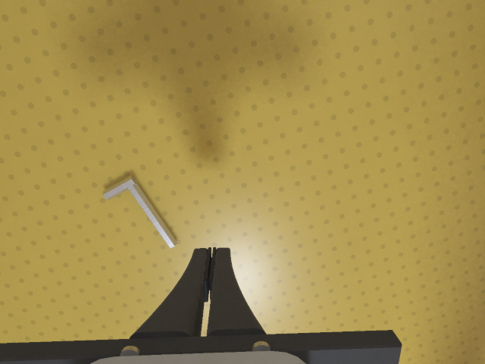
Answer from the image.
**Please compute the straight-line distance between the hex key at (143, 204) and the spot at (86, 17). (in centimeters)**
10.6cm

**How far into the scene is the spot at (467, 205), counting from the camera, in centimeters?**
19.9cm

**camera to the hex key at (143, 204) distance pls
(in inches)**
7.1in

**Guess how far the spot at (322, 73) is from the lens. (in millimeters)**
170mm

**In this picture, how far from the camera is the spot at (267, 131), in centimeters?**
17.8cm

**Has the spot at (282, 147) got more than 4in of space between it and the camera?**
Yep

